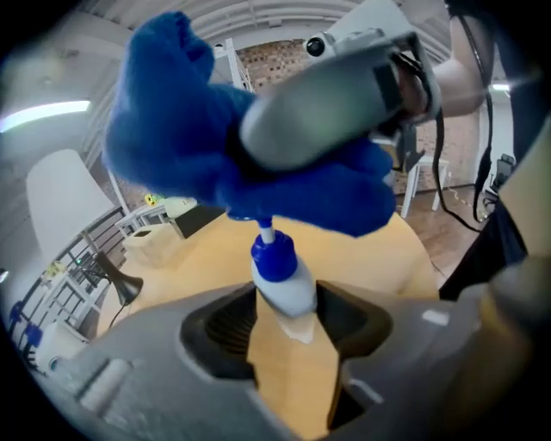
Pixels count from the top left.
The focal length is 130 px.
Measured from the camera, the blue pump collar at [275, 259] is 5.9 cm away.
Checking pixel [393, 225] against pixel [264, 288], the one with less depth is pixel [264, 288].
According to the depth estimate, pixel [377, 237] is 24.2 cm from the camera.
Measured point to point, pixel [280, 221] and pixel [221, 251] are 17.6 cm apart.
